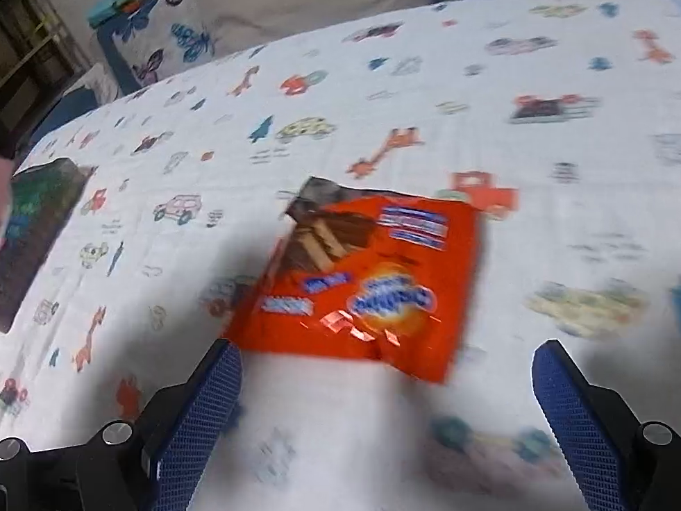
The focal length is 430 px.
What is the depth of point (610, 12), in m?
0.300
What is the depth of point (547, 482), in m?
0.125
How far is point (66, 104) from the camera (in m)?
1.266
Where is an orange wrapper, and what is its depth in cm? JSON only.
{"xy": [369, 282], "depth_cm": 17.5}
